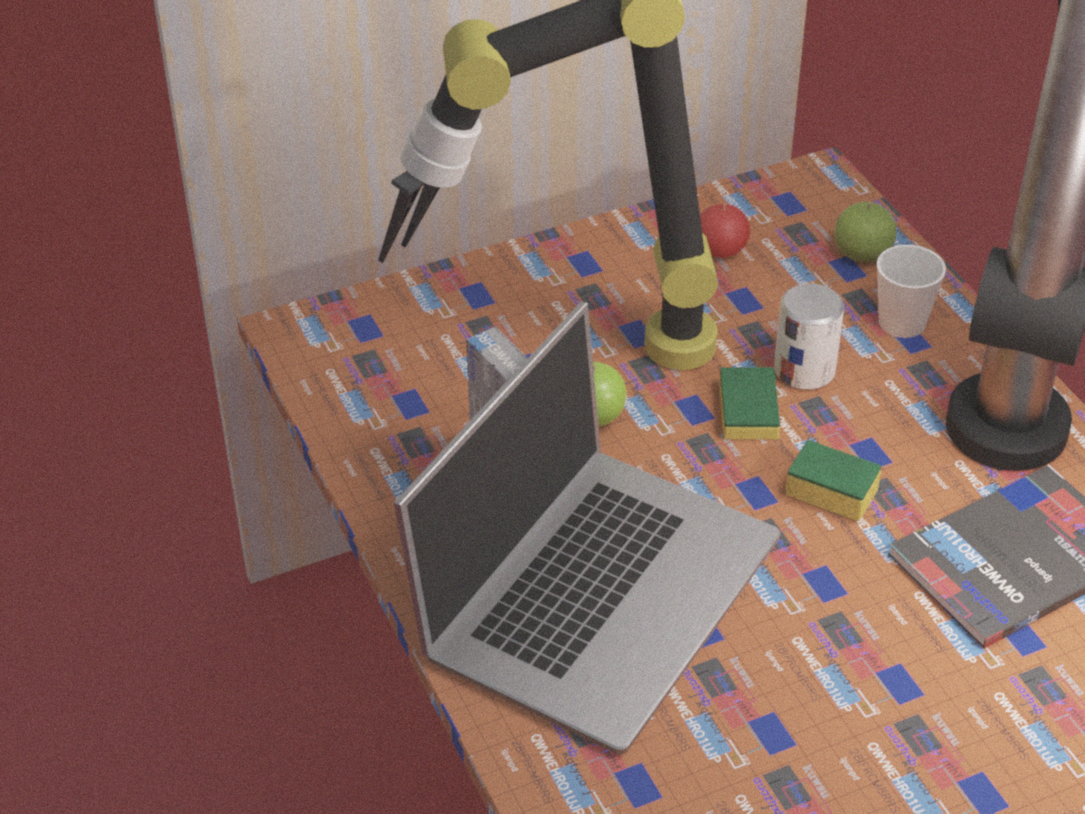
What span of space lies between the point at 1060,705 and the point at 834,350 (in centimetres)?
52.0

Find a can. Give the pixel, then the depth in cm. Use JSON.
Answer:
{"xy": [808, 336], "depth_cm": 226.4}

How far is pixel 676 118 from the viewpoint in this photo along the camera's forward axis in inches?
83.46

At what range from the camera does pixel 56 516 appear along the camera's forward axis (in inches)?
119.53

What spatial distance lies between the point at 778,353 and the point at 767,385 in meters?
0.049

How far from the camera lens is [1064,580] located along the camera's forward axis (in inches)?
82.08

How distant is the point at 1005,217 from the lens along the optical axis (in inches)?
140.92

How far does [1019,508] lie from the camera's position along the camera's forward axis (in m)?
2.162

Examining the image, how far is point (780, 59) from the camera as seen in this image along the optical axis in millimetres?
2712

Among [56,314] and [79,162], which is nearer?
[56,314]

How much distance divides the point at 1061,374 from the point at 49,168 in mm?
1907

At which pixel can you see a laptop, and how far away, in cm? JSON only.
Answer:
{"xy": [567, 555], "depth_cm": 211.6}

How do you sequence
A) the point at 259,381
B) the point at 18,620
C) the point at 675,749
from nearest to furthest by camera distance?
the point at 675,749 → the point at 259,381 → the point at 18,620

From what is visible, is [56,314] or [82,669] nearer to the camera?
[82,669]

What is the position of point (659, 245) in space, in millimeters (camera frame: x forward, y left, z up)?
(2296, -138, 191)

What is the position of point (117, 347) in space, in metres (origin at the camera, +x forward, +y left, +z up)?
(3.326, 0.728, 0.101)

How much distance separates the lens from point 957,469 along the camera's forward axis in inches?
87.71

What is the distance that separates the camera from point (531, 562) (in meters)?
2.111

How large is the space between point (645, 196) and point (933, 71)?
1378 millimetres
